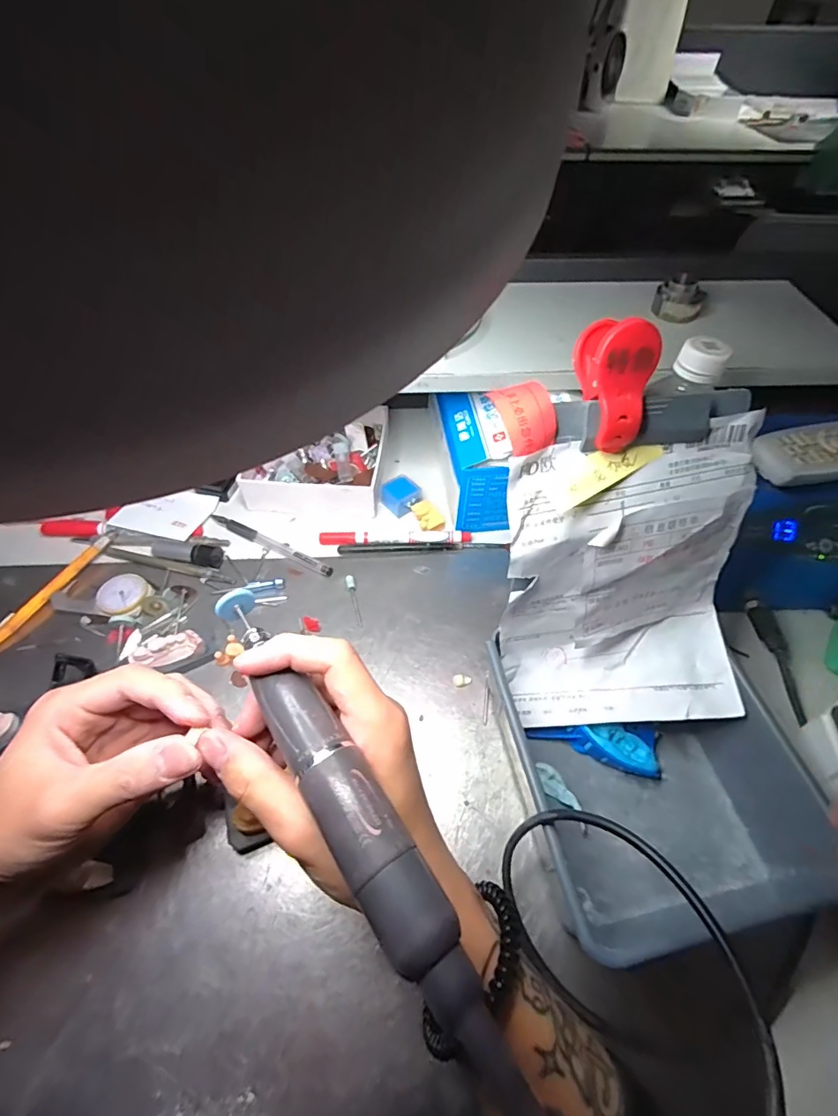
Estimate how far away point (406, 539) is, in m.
0.442
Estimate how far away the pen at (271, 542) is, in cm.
44.2
